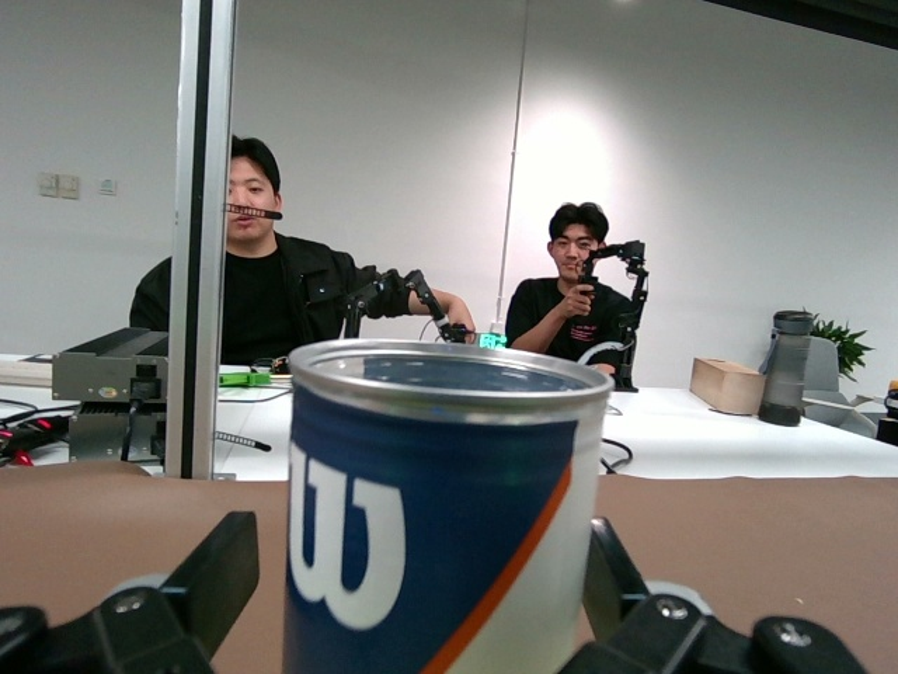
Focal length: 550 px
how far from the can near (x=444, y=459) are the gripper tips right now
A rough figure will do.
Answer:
Distance is 8 cm.
